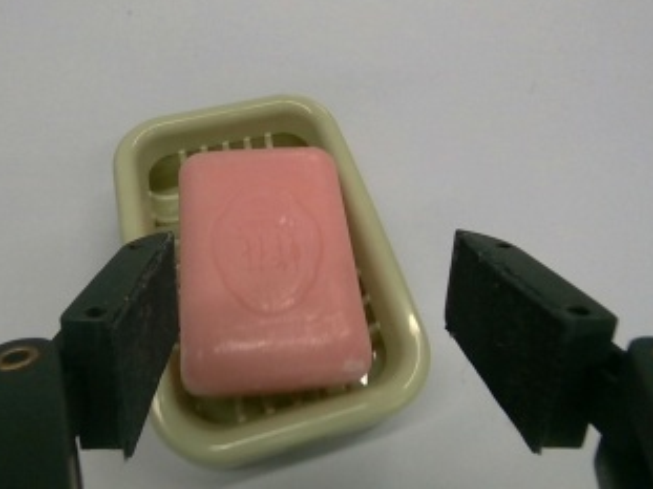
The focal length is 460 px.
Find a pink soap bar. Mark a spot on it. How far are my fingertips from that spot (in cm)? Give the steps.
Where the fingertips would meet: pixel (305, 267), depth ≈ 11.4 cm
Pink soap bar: pixel (274, 330), depth ≈ 12.5 cm
Ahead = object depth - fingertip depth = 12.5 - 11.4 = 1.1 cm
Right of the fingertips ≈ -0.8 cm
Down from the fingertips ≈ 1.8 cm
Total distance = √(ahead² + right² + down²) = √(1.1² + (-0.8)² + 1.8²) = 2.3 cm
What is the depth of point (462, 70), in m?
0.23
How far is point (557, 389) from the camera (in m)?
0.07
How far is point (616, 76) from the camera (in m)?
0.23
